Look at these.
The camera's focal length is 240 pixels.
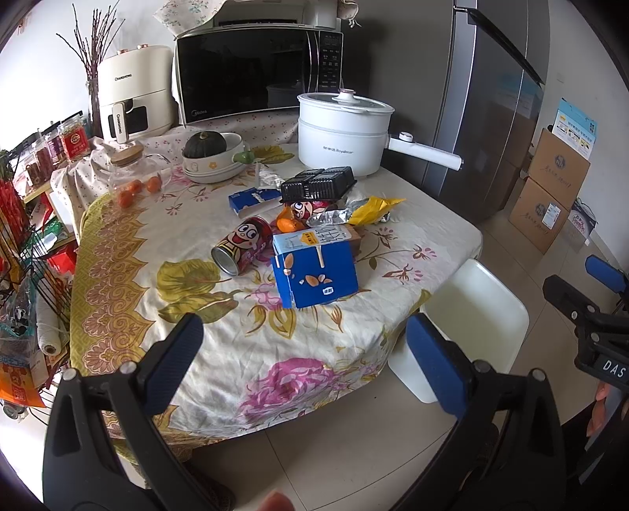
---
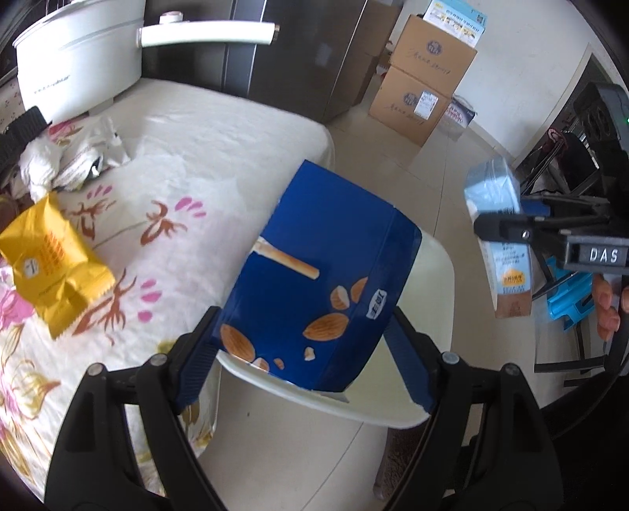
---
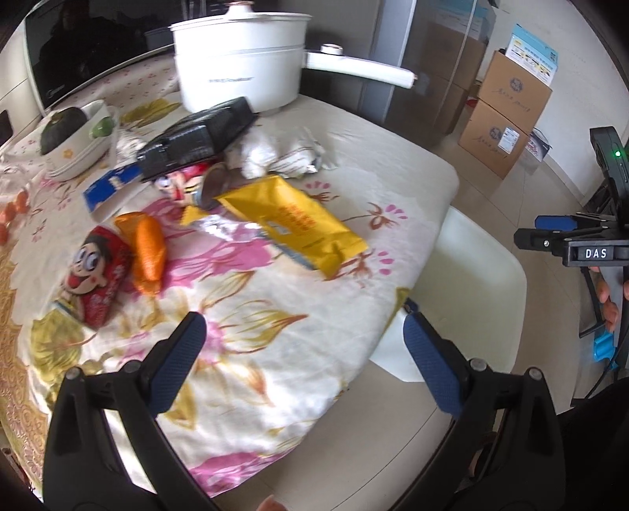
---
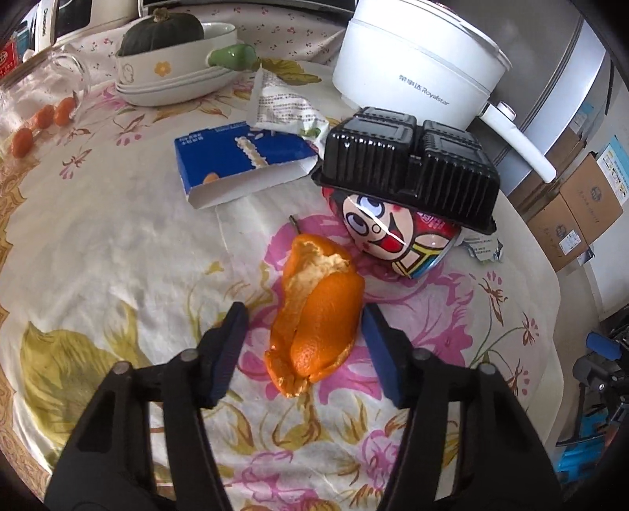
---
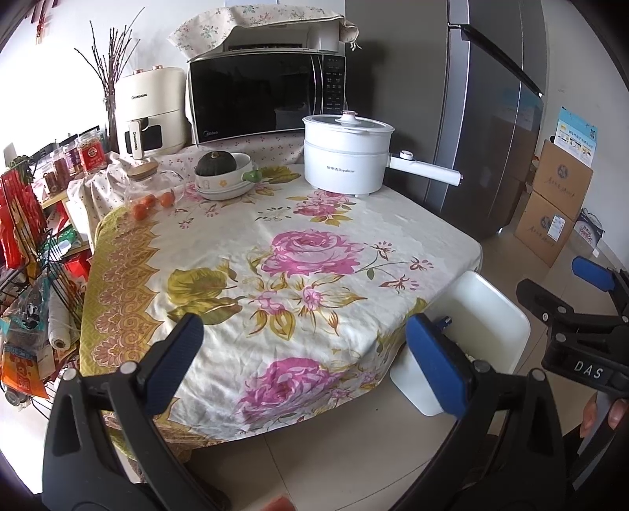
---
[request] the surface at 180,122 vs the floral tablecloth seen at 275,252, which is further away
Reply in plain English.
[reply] the surface at 180,122
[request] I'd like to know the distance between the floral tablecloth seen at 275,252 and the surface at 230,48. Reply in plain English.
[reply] I get 60.6 centimeters.
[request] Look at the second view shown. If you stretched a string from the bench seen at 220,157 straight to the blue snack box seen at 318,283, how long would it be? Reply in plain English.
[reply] About 15.2 centimeters, straight-line.
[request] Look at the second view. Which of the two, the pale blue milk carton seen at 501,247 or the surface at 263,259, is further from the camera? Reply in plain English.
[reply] The pale blue milk carton seen at 501,247 is the farther one.
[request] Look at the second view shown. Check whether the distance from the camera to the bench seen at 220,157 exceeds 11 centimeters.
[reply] yes
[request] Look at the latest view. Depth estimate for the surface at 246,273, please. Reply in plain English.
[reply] Roughly 38.0 centimeters from the viewpoint.
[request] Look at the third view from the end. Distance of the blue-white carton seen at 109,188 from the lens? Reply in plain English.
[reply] 20.7 centimeters or so.
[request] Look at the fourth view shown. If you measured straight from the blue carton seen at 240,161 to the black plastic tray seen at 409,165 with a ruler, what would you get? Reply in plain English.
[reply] My estimate is 10.0 centimeters.
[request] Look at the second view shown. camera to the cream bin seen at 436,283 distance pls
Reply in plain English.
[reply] Close to 26.4 centimeters.
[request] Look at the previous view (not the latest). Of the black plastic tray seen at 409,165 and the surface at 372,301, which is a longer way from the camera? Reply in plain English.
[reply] The surface at 372,301 sits farther back.
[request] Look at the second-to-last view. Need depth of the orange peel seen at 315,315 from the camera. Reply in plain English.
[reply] Around 10.6 centimeters.
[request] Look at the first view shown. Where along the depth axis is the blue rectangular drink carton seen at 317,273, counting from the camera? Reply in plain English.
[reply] The camera is 29.4 centimeters from the blue rectangular drink carton seen at 317,273.
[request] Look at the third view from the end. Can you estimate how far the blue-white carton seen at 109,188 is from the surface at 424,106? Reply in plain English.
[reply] Roughly 74.3 centimeters in a straight line.
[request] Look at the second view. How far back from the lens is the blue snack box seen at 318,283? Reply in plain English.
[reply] 9.1 centimeters, roughly.
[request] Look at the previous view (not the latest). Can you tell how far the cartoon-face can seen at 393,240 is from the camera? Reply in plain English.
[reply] Roughly 12.8 centimeters.
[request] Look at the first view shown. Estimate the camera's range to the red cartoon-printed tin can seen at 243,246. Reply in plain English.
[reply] 31.7 centimeters.
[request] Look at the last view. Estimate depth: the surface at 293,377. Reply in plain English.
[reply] 26.0 centimeters.
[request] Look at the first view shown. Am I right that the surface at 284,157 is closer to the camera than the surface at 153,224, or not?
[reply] no
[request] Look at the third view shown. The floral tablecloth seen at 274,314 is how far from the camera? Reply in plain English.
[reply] 17.5 centimeters.
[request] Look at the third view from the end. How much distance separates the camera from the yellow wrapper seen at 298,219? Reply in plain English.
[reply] I'd estimate 21.6 centimeters.
